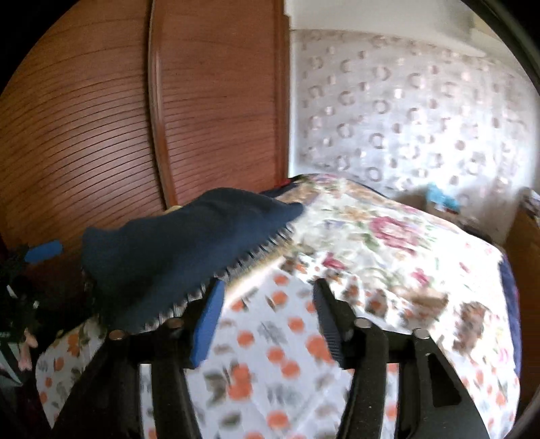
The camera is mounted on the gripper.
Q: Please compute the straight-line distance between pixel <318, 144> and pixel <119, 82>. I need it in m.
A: I'd say 1.80 metres.
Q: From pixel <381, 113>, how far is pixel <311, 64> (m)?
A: Around 0.80 metres, point to point.
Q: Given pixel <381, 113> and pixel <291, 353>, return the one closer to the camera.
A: The closer one is pixel <291, 353>.
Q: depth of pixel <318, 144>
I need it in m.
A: Close to 1.89 metres.
